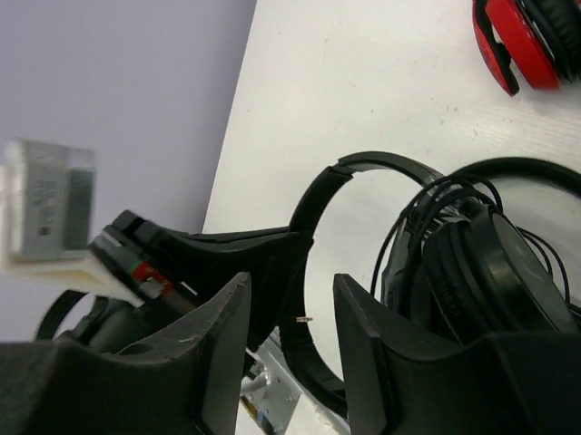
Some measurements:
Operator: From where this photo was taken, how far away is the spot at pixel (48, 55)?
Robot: The distance between the lens and the spot at pixel (48, 55) is 46.0 centimetres.
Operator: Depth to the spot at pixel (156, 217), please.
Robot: The distance between the camera and the spot at pixel (156, 217) comes out to 66.1 centimetres.
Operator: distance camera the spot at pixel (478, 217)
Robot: The spot at pixel (478, 217) has a depth from the camera of 14.3 centimetres.
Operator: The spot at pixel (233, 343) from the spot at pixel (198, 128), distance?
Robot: Taking depth into account, the spot at pixel (233, 343) and the spot at pixel (198, 128) are 58.1 centimetres apart.
